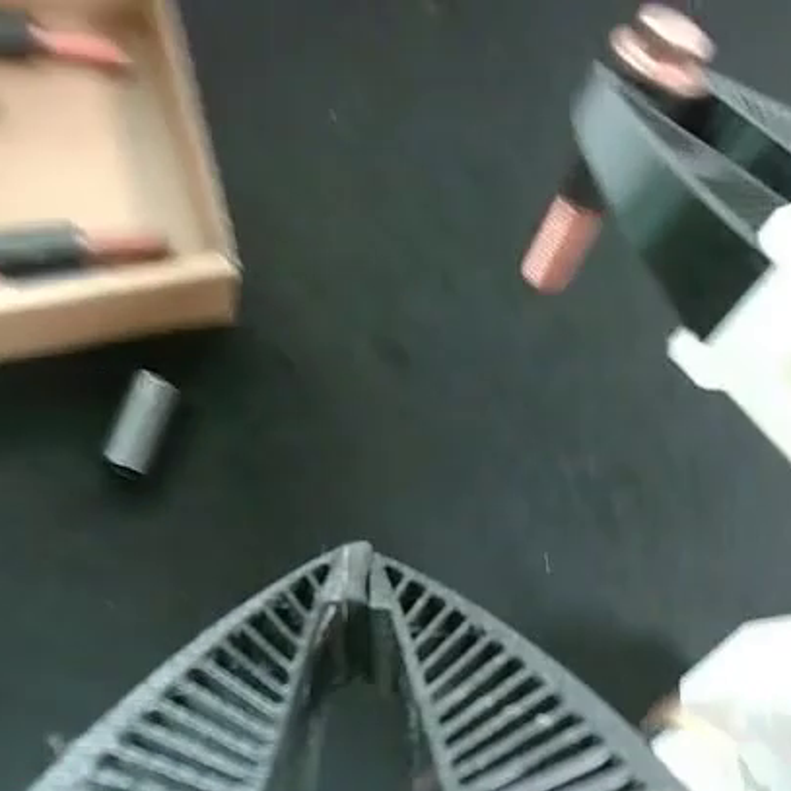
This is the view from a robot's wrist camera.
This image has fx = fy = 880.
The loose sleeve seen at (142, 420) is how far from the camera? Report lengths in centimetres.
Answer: roughly 31.6 centimetres
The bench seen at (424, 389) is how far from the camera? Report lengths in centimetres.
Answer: roughly 34.8 centimetres
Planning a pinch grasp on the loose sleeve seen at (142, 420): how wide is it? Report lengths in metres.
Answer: roughly 0.017 metres
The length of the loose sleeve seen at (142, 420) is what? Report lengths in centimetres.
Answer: roughly 3.9 centimetres
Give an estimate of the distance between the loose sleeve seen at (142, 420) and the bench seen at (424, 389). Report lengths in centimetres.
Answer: roughly 10.6 centimetres
